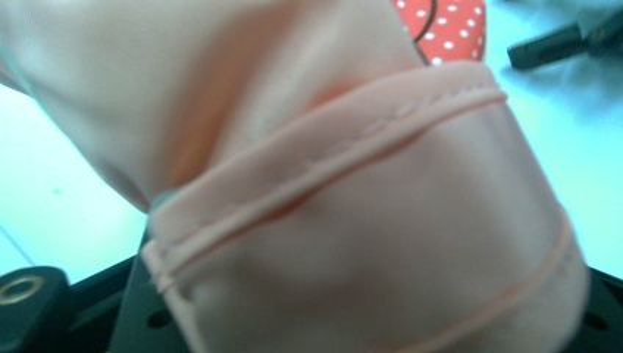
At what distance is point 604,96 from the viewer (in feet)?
0.797

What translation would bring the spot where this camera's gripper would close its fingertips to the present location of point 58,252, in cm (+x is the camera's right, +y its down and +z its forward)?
(-15.6, 5.0, 8.1)

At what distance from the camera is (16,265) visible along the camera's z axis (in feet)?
0.597

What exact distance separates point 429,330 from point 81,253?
0.210m

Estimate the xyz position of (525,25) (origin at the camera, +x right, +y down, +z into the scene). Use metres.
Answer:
(0.177, -0.125, 0.262)

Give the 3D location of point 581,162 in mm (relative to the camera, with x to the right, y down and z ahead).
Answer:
(190, -10, 222)

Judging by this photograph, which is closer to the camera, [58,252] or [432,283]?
[432,283]

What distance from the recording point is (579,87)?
9.62 inches

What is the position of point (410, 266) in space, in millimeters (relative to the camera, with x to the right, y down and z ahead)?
(15, 14, 50)

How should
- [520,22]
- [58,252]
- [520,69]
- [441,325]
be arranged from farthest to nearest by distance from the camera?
1. [520,22]
2. [520,69]
3. [58,252]
4. [441,325]

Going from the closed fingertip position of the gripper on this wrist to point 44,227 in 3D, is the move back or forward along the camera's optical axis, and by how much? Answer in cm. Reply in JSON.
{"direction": "forward", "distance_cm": 8.6}

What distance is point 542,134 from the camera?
22.9 centimetres

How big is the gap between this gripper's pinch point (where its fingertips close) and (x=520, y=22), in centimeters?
26.1

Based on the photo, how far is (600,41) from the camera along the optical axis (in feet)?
0.653

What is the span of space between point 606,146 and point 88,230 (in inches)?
13.94

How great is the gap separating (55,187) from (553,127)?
34.4 cm

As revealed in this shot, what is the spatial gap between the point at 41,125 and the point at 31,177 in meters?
0.038

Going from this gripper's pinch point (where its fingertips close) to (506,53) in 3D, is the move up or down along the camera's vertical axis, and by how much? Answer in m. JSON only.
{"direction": "up", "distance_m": 0.093}

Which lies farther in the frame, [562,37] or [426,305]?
[562,37]

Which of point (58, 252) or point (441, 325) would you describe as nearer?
point (441, 325)

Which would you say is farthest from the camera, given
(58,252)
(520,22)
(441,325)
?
(520,22)

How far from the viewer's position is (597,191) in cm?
21.5

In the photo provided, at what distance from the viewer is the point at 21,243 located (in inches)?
7.47

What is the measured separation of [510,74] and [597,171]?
91 mm

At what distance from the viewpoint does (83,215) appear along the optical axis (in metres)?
0.197

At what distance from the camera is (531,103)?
0.778 feet
